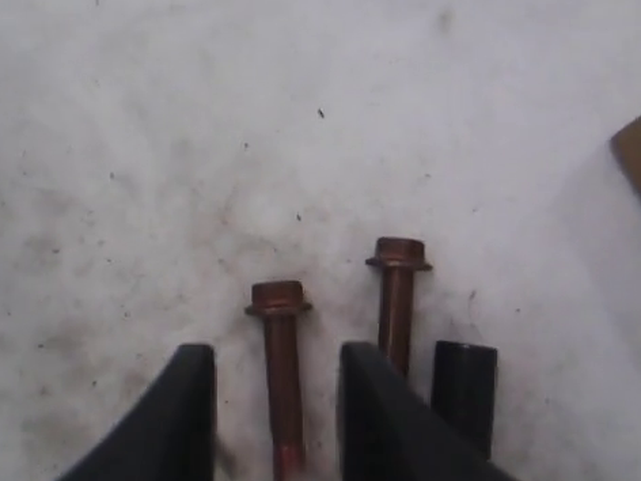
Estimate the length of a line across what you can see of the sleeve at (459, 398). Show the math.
True size ≈ 1.7 cm
Endpoints: (430, 397), (493, 401)
Size in pixels = √((493 - 430)² + (401 - 397)²) = 63 px
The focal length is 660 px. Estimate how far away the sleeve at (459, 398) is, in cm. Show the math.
Depth = focal length × true size / size in pixels = 660 × 1.7 / 63 = 17.8 cm
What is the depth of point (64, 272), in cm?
20.8
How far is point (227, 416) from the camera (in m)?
0.201
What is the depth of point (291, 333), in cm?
19.5
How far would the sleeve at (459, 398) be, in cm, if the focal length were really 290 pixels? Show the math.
Depth = focal length × true size / size in pixels = 290 × 1.7 / 63 = 7.8 cm
